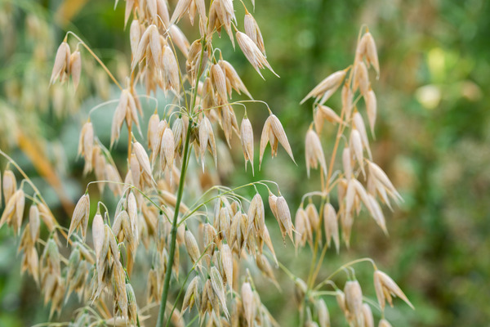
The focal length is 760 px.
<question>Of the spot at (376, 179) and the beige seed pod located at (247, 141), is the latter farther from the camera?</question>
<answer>no</answer>
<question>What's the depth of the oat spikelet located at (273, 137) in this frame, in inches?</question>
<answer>Depth: 13.1 in.</answer>
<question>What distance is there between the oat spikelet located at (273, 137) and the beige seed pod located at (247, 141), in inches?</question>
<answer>My estimate is 0.6 in.</answer>
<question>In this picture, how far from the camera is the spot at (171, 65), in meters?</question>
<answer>Maybe 0.315 m.</answer>
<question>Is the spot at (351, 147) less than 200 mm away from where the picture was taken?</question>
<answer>no</answer>
